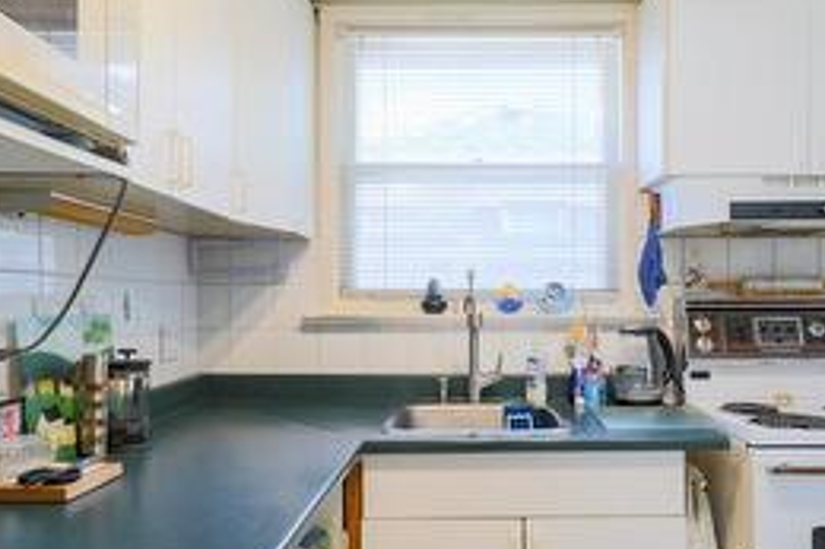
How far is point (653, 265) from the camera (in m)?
2.387
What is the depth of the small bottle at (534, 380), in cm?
234.3
